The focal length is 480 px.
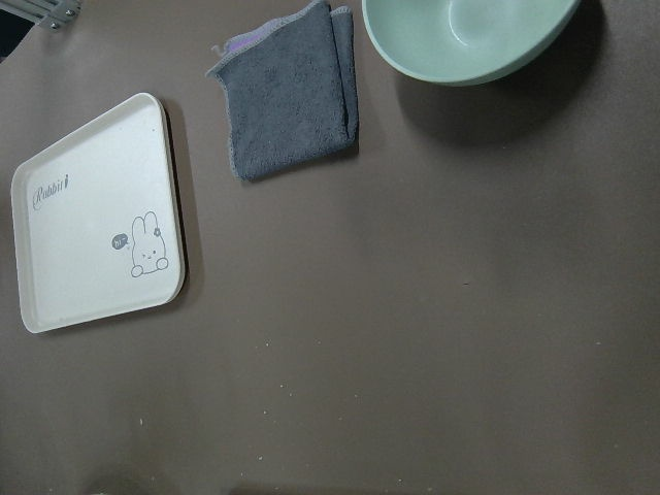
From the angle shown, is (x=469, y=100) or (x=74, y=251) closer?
(x=469, y=100)

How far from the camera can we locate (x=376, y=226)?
0.358 metres

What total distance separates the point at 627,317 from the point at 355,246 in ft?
0.601

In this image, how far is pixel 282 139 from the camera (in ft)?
1.305

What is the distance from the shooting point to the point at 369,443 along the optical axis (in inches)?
14.03

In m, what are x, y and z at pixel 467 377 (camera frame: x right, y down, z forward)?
(0.091, 0.088, 0.319)

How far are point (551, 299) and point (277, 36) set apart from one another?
0.297 meters

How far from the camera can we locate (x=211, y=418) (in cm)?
44.5

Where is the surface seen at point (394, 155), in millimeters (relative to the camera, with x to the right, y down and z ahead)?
(47, -67, 352)

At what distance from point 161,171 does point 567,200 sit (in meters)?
0.378

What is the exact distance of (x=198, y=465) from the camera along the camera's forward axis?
1.486 ft

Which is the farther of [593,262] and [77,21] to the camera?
[77,21]

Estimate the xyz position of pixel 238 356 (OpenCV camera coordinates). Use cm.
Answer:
(-8.3, 9.9, 42.9)

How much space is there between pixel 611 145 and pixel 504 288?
10.4 cm

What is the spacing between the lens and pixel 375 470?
0.353 metres

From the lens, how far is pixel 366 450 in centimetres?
35.8

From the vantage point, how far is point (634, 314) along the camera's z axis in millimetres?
270

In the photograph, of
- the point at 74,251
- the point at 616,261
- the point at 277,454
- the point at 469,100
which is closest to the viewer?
the point at 616,261

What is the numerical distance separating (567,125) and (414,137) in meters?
0.100

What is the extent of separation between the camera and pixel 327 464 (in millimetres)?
376

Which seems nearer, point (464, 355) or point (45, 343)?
point (464, 355)

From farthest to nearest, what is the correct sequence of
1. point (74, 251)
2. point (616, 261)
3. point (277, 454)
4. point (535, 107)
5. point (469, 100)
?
1. point (74, 251)
2. point (277, 454)
3. point (469, 100)
4. point (535, 107)
5. point (616, 261)

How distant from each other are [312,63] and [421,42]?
3.91 inches
